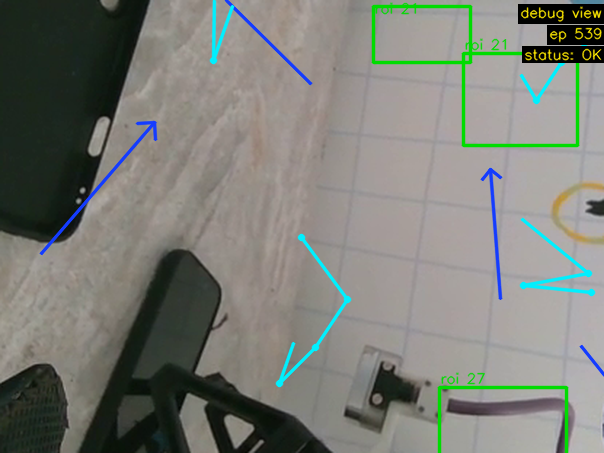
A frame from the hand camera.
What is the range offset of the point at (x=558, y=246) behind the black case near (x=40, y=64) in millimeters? 380
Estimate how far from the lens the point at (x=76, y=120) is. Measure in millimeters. 253
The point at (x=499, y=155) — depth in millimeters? 638
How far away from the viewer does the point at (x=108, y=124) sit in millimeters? 270
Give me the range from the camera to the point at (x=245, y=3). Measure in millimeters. 395
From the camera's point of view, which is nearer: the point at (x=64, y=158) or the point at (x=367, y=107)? point at (x=64, y=158)
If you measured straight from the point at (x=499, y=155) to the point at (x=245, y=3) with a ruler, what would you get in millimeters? 368
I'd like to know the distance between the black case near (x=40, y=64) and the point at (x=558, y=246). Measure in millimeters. 547
